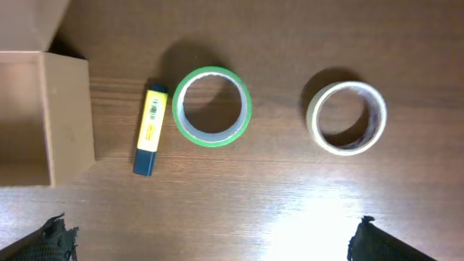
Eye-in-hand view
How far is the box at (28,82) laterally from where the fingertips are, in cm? Maybe 23.8cm left.
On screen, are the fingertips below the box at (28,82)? Yes.
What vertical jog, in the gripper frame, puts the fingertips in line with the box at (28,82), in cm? It's 2.8cm down.
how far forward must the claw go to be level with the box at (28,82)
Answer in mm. Estimated 289mm.
